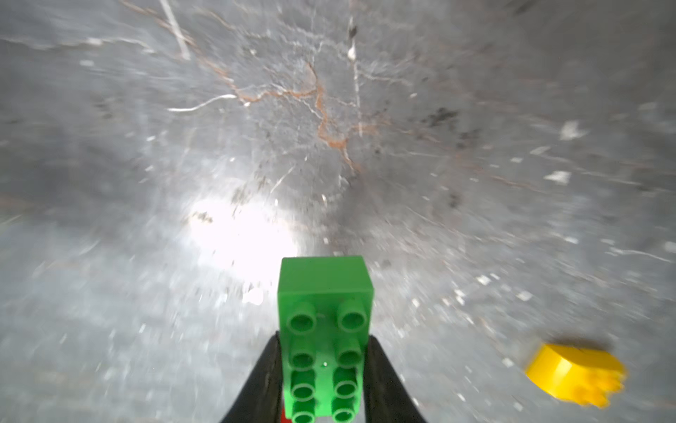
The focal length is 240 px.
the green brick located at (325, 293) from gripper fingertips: 3.3cm
